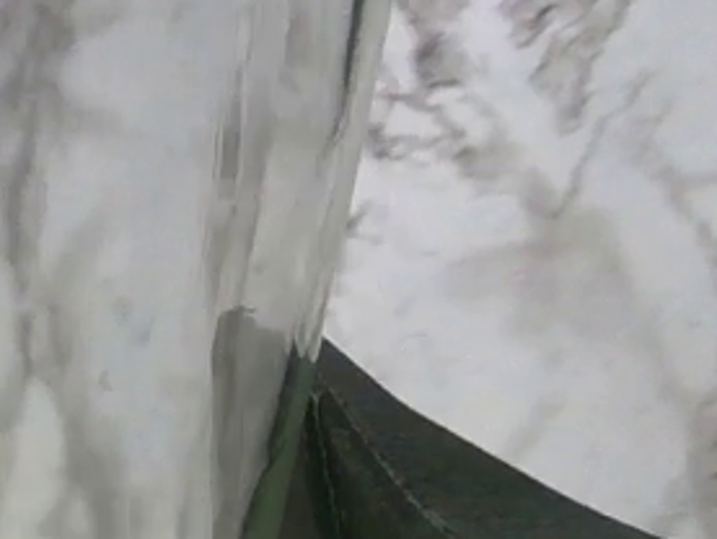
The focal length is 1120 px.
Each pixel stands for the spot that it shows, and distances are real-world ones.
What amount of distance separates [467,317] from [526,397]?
3.1 centimetres

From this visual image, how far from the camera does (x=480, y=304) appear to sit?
360 millimetres

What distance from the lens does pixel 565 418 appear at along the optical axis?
33.5 cm

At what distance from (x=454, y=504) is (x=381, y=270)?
0.936 ft

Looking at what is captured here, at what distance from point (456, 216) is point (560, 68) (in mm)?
65

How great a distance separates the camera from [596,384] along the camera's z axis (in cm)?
33.8

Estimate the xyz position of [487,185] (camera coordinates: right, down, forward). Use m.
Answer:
(0.039, -0.028, 0.382)

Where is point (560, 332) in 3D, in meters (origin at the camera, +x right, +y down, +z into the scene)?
(0.055, 0.018, 0.349)

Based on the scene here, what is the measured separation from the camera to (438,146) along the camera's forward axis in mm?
394

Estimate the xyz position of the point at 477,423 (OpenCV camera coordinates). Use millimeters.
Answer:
(31, 43, 340)

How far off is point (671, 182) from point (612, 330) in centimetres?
5.2

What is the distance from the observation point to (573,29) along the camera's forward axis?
0.406 meters

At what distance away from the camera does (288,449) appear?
0.365 feet

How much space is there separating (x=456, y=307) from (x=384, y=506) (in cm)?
27.5

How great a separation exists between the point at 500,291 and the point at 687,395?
5.9cm

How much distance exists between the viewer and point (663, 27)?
0.396 m

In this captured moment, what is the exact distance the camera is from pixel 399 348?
14.10 inches

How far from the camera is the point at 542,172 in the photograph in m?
0.379
